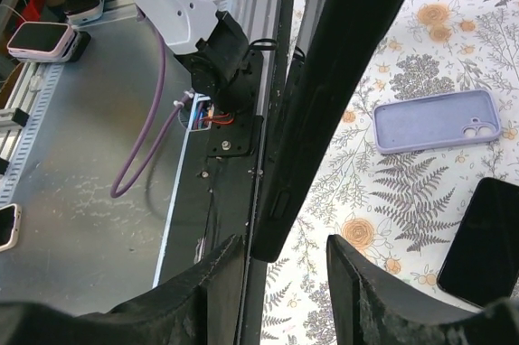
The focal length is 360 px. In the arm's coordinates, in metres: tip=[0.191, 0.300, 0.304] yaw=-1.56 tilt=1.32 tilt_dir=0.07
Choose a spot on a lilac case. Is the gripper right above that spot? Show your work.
Lilac case: pixel (450, 118)
Going straight down, the gripper lands at: (282, 244)
Offset right in the image ≈ 0.158 m
Offset up in the image ≈ 0.244 m
Image right, in the arm's axes = (cos(yaw), sin(yaw)) = (cos(-1.56), sin(-1.56)) = (0.011, -1.000)
Image up, in the arm's axes = (-sin(yaw), cos(yaw)) = (1.000, 0.011)
Move = offset right * image right + offset up * image up = 0.158 * (0.011, -1.000) + 0.244 * (1.000, 0.011) = (0.246, -0.155) m
Target = tip + move = (0.191, 0.300) + (0.246, -0.155) = (0.437, 0.145) m
Length of the move = sqrt(0.246^2 + (-0.155)^2) = 0.291 m
Lined up (within 0.02 m)? 0.291 >= 0.02, so no
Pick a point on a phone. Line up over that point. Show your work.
Phone: pixel (478, 274)
Going straight down, the gripper lands at: (282, 244)
Offset right in the image ≈ 0.148 m
Offset up in the image ≈ 0.041 m (measured parallel to the ground, though from here the point appears below the landing spot)
Image right, in the arm's axes = (cos(yaw), sin(yaw)) = (cos(-1.56), sin(-1.56)) = (0.011, -1.000)
Image up, in the arm's axes = (-sin(yaw), cos(yaw)) = (1.000, 0.011)
Move = offset right * image right + offset up * image up = 0.148 * (0.011, -1.000) + 0.041 * (1.000, 0.011) = (0.043, -0.148) m
Target = tip + move = (0.191, 0.300) + (0.043, -0.148) = (0.234, 0.152) m
Length of the move = sqrt(0.043^2 + (-0.148)^2) = 0.154 m
Lined up already (within 0.02 m)? 0.154 >= 0.02, so no
